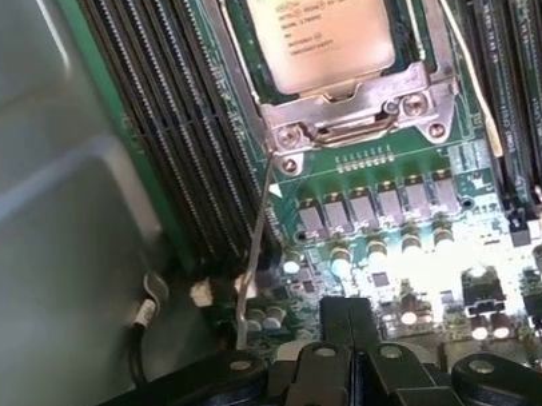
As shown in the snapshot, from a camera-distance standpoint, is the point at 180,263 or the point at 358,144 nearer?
the point at 358,144

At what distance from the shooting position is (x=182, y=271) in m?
0.23

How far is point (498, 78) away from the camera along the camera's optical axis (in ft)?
0.55

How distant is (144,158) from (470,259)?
135 mm

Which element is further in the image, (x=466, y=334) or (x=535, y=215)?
(x=466, y=334)

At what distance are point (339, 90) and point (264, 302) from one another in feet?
0.34

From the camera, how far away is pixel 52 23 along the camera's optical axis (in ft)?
0.61

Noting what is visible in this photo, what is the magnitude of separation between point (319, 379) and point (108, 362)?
4.57 inches

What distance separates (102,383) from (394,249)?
0.384 ft

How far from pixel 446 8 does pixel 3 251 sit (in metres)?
0.15

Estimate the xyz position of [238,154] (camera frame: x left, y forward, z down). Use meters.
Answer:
(0.012, 0.198, -0.018)

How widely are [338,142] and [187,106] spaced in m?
0.06

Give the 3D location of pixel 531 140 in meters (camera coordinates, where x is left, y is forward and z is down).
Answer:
(-0.089, 0.173, -0.021)

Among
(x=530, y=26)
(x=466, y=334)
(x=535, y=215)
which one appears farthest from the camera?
(x=466, y=334)

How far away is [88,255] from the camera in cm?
19.1

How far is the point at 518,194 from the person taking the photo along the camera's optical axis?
18.3cm

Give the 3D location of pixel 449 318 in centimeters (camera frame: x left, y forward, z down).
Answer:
(-7.5, 21.9, 4.8)

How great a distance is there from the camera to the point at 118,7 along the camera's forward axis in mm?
180

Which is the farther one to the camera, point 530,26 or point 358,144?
point 358,144

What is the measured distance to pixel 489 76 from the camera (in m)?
0.17

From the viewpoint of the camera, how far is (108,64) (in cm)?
19.3

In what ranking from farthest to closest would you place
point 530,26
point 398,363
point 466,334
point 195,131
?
point 466,334, point 195,131, point 530,26, point 398,363

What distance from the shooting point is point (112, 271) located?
20.2cm
